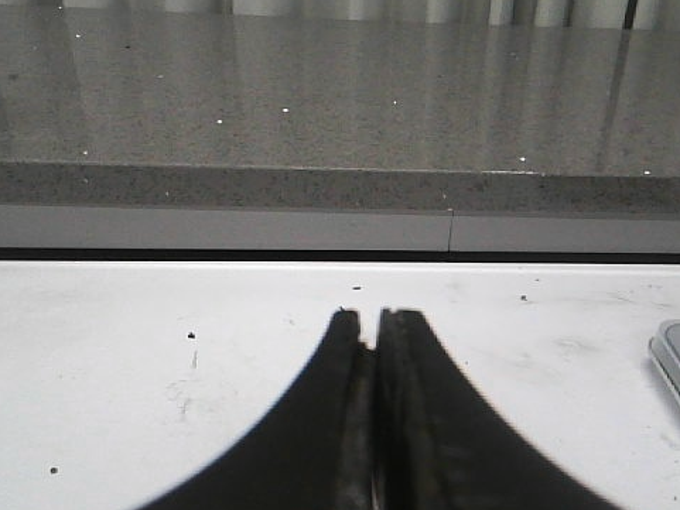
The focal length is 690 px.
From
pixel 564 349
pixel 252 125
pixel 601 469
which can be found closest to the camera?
pixel 601 469

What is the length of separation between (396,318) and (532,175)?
0.52 meters

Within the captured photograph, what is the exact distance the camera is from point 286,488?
0.07 m

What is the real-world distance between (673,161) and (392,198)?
26.6cm

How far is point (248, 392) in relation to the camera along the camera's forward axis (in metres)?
0.50

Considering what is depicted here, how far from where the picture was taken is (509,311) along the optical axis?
586 mm

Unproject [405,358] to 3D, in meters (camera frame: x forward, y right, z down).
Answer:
(0.104, 0.010, 0.015)

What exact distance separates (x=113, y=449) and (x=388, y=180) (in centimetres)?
30.5

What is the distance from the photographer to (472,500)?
6.6cm

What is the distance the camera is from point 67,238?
650 mm

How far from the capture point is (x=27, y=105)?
735 mm

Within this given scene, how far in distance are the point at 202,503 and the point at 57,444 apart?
43.8 centimetres

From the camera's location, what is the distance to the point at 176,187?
0.62 m

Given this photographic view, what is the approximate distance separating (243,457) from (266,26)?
1084 mm

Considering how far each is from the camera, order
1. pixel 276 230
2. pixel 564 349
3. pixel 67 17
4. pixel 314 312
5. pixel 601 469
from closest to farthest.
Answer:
pixel 601 469, pixel 564 349, pixel 314 312, pixel 276 230, pixel 67 17

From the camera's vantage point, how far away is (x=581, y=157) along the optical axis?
25.06 inches

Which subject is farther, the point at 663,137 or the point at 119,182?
the point at 663,137

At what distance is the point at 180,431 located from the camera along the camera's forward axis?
0.47m

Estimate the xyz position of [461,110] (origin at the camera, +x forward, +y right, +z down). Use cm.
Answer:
(74.7, 13.4, -15.8)

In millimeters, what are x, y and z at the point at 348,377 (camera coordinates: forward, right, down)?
(98, 1, 17)

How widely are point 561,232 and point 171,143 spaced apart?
0.38m

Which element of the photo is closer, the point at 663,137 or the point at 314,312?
the point at 314,312

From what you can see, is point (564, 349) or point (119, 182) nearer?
point (564, 349)
